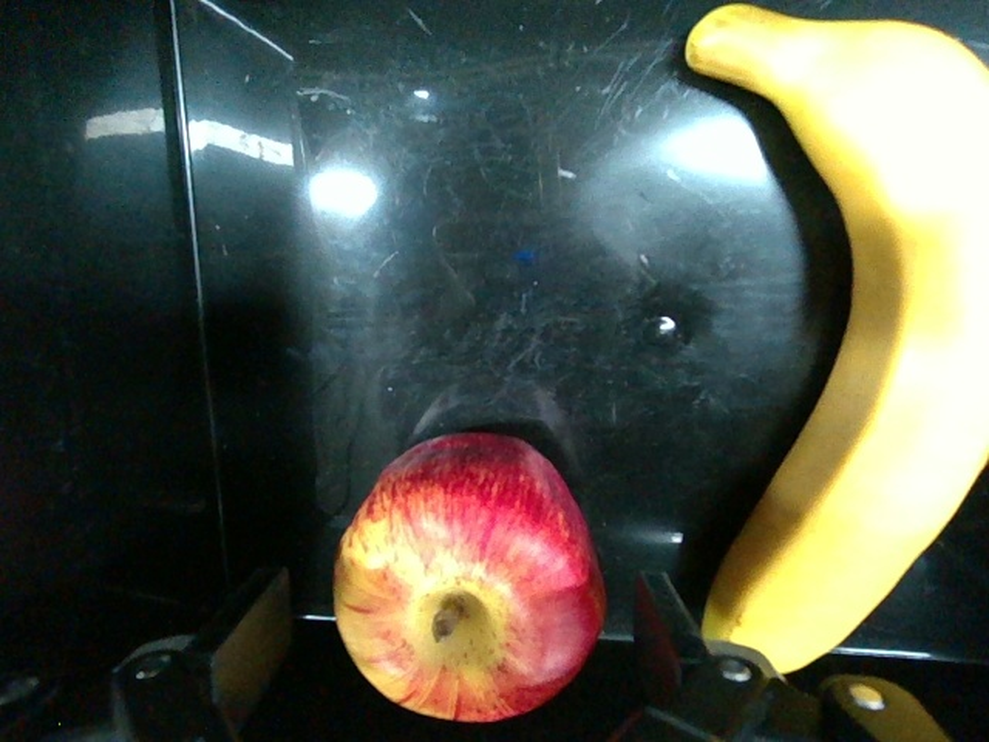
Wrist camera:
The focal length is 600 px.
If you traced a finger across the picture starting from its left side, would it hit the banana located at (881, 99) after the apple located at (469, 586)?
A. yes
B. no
A. yes

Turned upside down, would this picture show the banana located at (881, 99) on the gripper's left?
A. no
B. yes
B. yes

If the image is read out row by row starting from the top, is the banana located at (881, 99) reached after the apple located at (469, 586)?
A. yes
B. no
B. no

